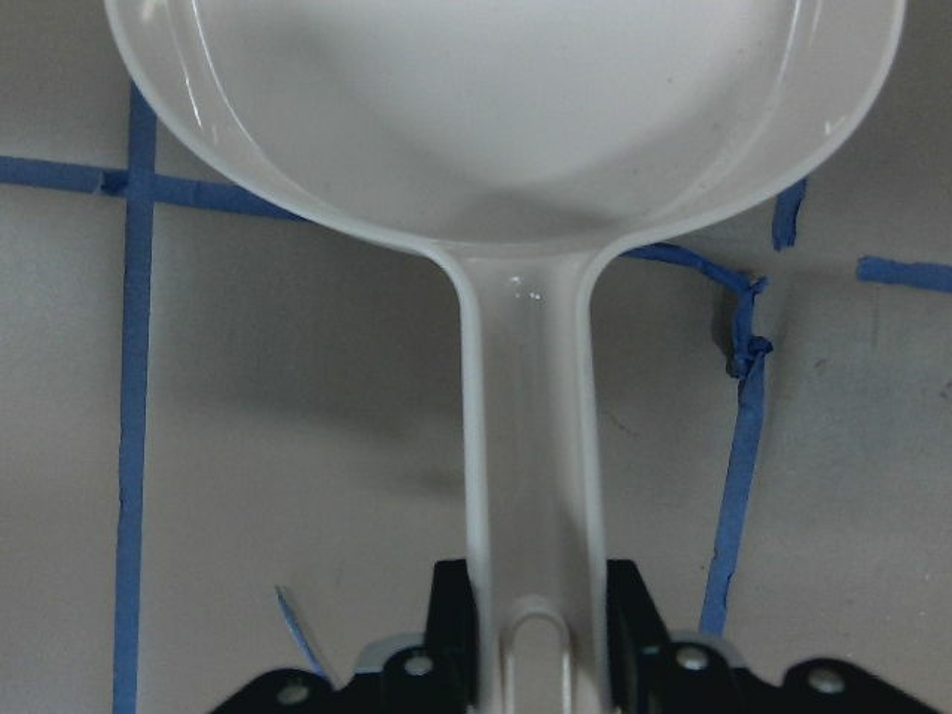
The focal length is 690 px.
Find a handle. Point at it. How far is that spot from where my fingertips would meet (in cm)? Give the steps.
Where the fingertips would meet: at (533, 607), depth ≈ 16.0 cm
Handle: at (533, 490), depth ≈ 16.0 cm
Forward = object depth - fingertip depth = 16.0 - 16.0 = 0.0 cm
Right of the fingertips ≈ 0.0 cm
Down from the fingertips ≈ -2.7 cm
Total distance = √(forward² + right² + down²) = √(0.0² + 0.0² + (-2.7)²) = 2.7 cm
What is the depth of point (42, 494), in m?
0.270
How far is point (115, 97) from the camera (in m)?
0.249
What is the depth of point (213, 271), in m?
0.257
